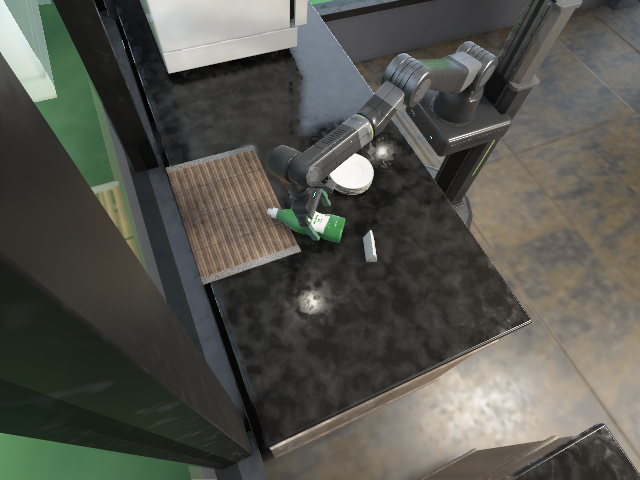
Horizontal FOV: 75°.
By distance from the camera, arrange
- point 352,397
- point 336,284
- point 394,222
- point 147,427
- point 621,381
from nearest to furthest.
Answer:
point 147,427
point 352,397
point 336,284
point 394,222
point 621,381

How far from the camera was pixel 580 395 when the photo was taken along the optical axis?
191.5cm

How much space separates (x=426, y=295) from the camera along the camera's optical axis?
3.752 ft

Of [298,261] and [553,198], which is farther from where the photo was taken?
[553,198]

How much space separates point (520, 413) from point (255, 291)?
1.444 meters

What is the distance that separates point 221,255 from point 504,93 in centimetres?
112.3

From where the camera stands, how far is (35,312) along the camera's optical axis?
0.153m

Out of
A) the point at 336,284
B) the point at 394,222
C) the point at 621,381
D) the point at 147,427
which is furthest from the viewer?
the point at 621,381

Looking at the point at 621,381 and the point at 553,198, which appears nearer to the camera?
the point at 621,381

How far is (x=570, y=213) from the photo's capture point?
7.989ft

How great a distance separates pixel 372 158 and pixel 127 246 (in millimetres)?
1127

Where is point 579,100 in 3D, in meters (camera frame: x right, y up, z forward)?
(1.826, 0.982, 2.941)

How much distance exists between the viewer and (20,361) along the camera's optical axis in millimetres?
178

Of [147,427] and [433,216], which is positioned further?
[433,216]

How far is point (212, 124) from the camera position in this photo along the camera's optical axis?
4.583ft

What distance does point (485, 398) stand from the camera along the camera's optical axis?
1.878 metres

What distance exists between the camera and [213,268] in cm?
113.4

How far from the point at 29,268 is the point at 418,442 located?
6.255 ft

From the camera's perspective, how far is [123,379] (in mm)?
247

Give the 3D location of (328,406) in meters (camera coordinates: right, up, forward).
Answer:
(0.020, -0.392, 0.983)

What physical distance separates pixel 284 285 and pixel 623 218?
7.556 ft

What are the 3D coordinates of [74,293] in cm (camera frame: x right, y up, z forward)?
(-10.1, -2.2, 17.2)

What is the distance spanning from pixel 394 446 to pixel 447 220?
104.5cm
